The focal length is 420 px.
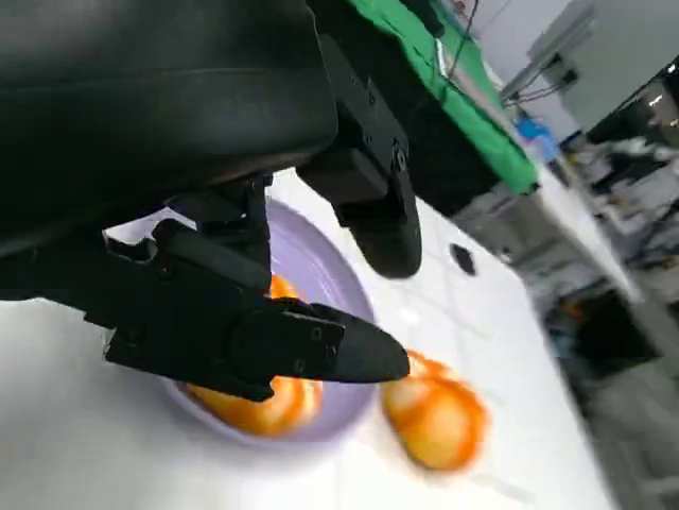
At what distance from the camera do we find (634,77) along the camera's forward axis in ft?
3.64

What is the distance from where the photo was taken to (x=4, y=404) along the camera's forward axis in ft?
0.59

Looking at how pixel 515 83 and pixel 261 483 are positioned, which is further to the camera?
pixel 515 83

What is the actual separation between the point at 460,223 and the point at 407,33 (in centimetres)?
44.2

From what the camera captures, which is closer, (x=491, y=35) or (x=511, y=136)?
(x=511, y=136)

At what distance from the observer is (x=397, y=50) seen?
0.75 metres

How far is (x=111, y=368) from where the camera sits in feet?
0.72

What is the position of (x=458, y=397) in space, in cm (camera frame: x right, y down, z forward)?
(9.1, 11.3, 33.3)

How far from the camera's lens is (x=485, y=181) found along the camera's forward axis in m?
0.93

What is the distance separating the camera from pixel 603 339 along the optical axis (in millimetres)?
2352

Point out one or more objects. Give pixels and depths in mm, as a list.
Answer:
- plate [313, 271]: 360 mm

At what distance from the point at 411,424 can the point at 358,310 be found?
9.8cm

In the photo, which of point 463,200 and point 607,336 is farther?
point 607,336

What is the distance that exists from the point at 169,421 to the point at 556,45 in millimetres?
1549

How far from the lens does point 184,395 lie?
20.9 centimetres

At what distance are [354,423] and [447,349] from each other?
0.21m

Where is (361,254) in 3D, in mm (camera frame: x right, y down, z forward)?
(17, -2, 441)

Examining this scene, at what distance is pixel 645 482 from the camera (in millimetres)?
2058
